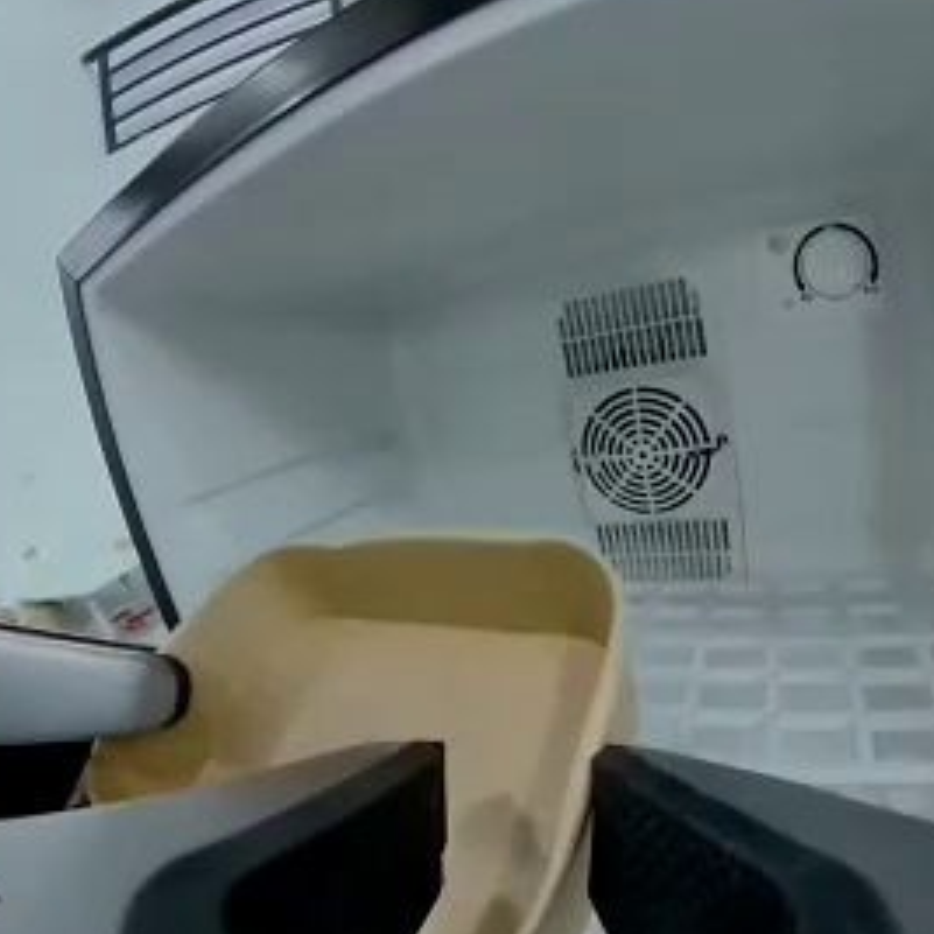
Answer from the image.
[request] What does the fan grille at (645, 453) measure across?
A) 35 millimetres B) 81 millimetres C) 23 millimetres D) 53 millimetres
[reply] B)
